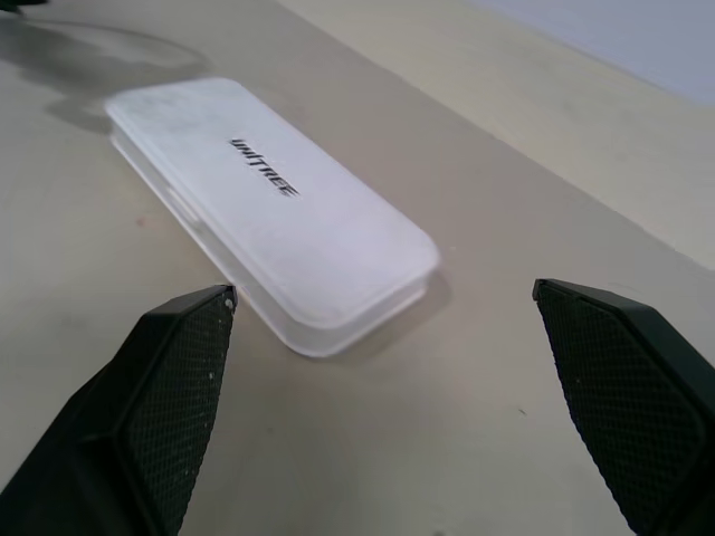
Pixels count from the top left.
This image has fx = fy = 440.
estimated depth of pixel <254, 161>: 23.9 cm.
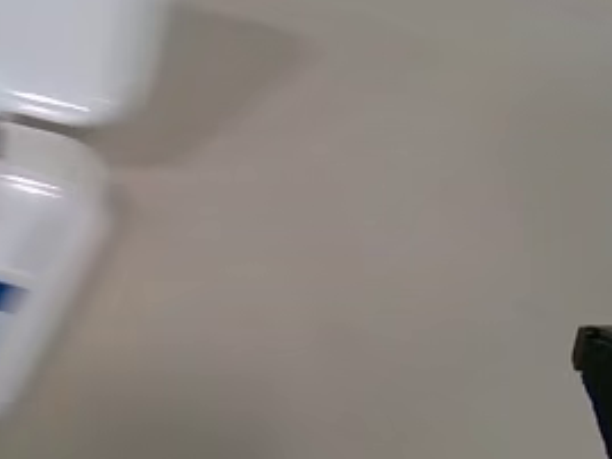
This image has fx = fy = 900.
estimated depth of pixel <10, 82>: 23.7 cm.
